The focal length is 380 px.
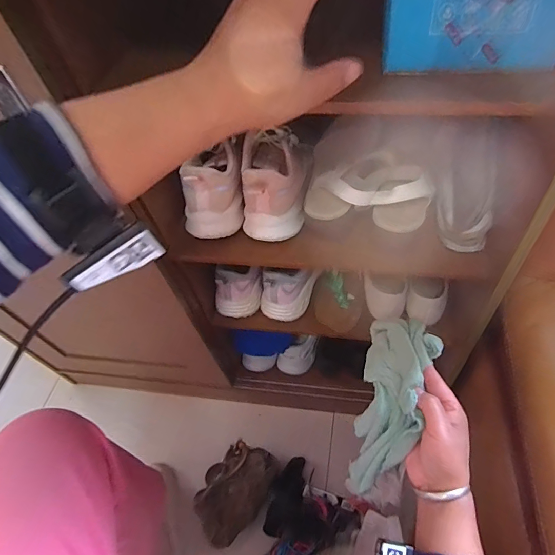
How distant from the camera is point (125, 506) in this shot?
0.707 meters

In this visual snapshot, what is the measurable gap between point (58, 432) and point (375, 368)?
1.466 feet

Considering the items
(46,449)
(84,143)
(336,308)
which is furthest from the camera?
(336,308)

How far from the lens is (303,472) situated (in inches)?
34.39

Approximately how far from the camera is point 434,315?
66.6cm

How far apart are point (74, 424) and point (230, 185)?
0.414 m

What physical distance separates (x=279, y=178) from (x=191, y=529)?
2.551 feet

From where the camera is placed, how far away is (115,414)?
1.141m

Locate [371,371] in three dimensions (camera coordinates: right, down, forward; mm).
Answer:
(117, 116, 452)

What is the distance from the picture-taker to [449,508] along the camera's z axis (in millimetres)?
348

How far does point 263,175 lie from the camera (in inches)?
20.96

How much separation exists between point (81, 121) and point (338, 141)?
45.6 centimetres

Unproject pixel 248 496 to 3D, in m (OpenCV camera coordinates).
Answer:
(-0.060, 0.466, 0.778)

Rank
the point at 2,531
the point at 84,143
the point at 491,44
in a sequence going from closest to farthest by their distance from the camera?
the point at 84,143
the point at 491,44
the point at 2,531

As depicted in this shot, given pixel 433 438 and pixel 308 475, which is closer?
pixel 433 438

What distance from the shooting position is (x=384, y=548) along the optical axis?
0.340m

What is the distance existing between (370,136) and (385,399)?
41.7 cm

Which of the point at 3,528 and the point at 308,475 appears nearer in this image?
the point at 3,528

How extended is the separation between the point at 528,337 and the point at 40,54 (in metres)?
0.637

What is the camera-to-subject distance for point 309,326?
30.18 inches

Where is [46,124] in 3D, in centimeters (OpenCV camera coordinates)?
(-13.5, -8.9, 25.3)

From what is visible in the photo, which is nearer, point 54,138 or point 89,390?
point 54,138

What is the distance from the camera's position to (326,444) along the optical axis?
903mm
